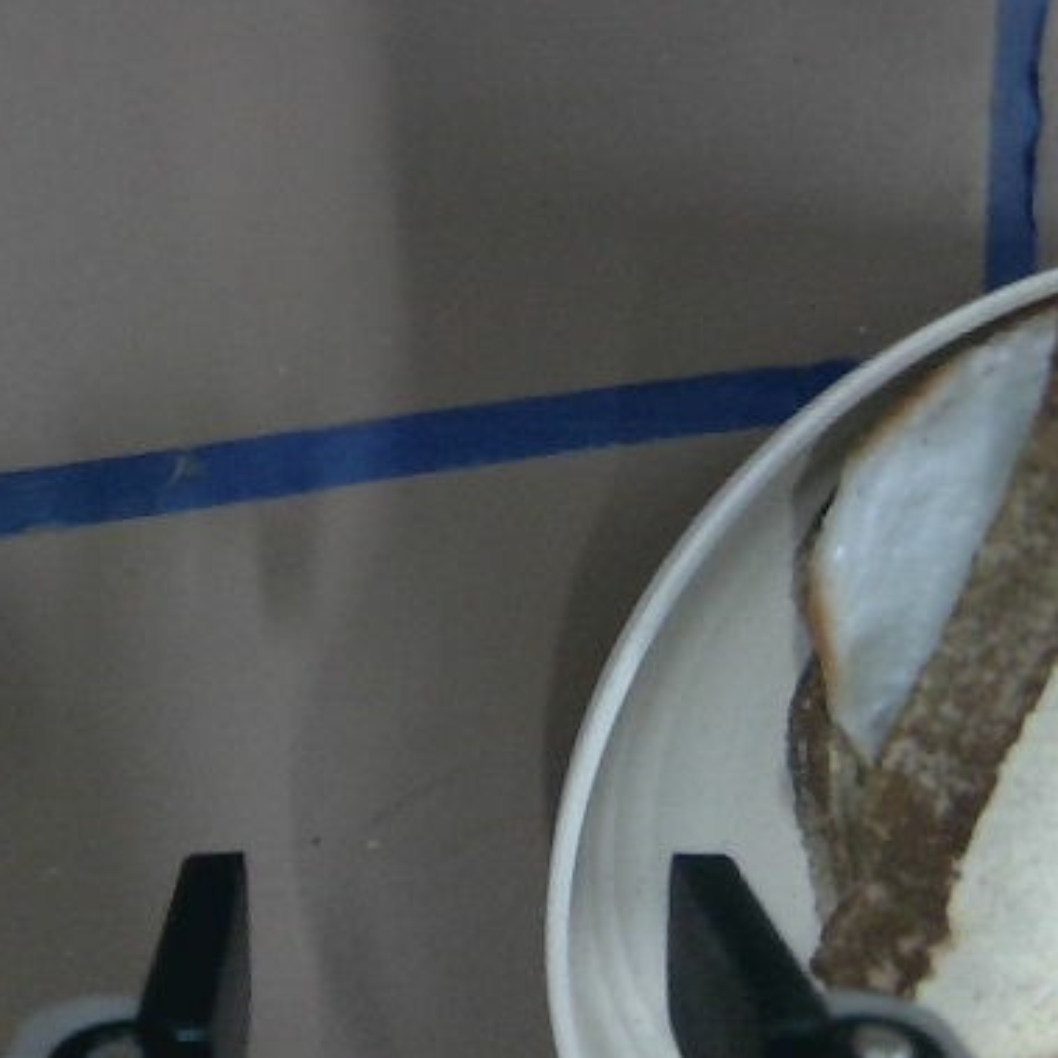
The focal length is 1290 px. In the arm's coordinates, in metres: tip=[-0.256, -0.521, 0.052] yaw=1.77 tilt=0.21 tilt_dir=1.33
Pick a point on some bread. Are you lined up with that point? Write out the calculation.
Bread: pixel (1031, 863)
Spot straight below the gripper: (368, 749)
Offset right in the image: about 0.085 m
Offset up in the image: about -0.004 m
Image right, in the arm's axes = (cos(yaw), sin(yaw)) = (cos(1.77), sin(1.77)) = (-0.198, 0.980)
Image up, in the arm's axes = (-sin(yaw), cos(yaw)) = (-0.980, -0.198)
Move = offset right * image right + offset up * image up = 0.085 * (-0.198, 0.980) + (-0.004) * (-0.980, -0.198) = (-0.013, 0.084) m
Target = tip + move = (-0.256, -0.521) + (-0.013, 0.084) = (-0.269, -0.437) m
Length of the move = sqrt((-0.013)^2 + 0.084^2) = 0.085 m
Lined up (within 0.02 m)? 0.085 >= 0.02, so no
